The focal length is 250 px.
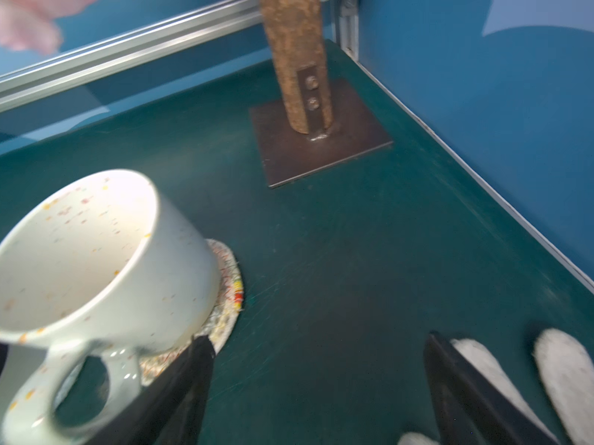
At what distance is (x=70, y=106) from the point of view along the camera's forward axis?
40.1cm

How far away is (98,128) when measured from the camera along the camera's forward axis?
412 mm

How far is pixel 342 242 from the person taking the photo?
22.7cm

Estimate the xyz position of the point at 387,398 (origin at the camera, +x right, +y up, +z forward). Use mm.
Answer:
(59, -106, 161)

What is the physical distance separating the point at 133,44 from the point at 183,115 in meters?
0.098

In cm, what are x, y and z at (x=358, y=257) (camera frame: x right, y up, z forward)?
(5.4, -2.8, 21.5)

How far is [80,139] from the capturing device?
40.3 centimetres

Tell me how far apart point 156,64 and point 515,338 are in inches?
21.06

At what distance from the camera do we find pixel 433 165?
254 millimetres

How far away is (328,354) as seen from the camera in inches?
7.10

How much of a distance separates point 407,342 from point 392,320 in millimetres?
16

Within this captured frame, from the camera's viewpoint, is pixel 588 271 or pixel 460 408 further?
pixel 588 271

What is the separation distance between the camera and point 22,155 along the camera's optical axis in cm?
40.5

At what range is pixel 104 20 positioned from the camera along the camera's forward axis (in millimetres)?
323

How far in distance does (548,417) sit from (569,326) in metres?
0.059

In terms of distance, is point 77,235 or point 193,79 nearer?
point 77,235

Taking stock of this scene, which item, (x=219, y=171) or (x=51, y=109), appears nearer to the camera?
(x=219, y=171)
